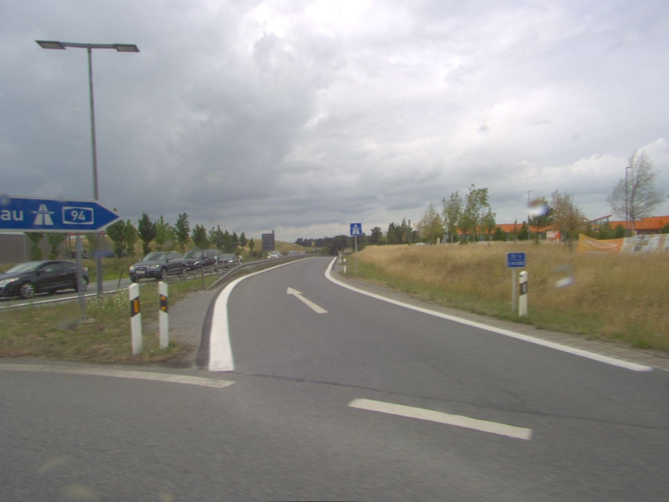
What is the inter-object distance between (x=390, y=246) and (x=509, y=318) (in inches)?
1815

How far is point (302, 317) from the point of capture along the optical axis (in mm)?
9063

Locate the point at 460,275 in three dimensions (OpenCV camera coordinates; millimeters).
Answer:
(5898, 1118, 19540)

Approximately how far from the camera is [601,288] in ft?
40.6

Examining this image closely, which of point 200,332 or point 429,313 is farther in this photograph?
point 429,313

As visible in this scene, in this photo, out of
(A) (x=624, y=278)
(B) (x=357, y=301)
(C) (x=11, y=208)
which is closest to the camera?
(C) (x=11, y=208)

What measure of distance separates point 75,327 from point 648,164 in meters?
41.1

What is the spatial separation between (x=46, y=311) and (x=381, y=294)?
9.90 m

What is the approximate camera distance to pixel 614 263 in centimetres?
1663

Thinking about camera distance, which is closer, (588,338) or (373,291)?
(588,338)

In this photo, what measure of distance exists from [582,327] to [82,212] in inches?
430

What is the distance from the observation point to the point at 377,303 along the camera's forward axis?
38.3ft

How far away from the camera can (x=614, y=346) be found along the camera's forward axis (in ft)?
21.7

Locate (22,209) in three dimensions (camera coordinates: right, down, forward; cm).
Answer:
(-678, -87, 861)

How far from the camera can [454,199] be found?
4495 centimetres

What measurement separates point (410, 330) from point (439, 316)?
6.17 feet

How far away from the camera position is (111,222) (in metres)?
9.89

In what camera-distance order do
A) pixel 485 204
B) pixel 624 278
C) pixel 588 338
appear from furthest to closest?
pixel 485 204, pixel 624 278, pixel 588 338

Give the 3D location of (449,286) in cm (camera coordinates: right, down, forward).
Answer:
(466, 142, 1698)

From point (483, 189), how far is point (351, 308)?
29105mm

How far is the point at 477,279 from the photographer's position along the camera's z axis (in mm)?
18035

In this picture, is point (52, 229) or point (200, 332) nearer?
point (200, 332)

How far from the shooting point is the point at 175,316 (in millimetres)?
9562
